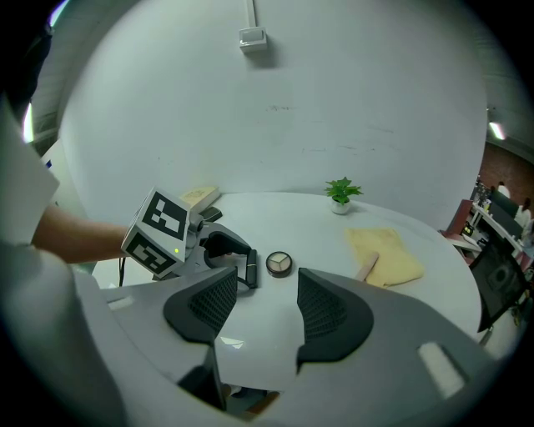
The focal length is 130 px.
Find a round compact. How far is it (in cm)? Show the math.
Pixel: (279, 263)
Edges: (266, 264), (291, 264)
Apparent size = 291 − 266 = 25 px
True size ≈ 4.7 cm
Distance from the camera = focal length × true size / apparent size = 130 × 4.7 / 25 = 24.4 cm
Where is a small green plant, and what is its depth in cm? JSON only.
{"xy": [340, 190], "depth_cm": 32.4}
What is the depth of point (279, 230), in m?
0.325
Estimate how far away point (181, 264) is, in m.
0.115
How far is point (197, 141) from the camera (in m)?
0.438
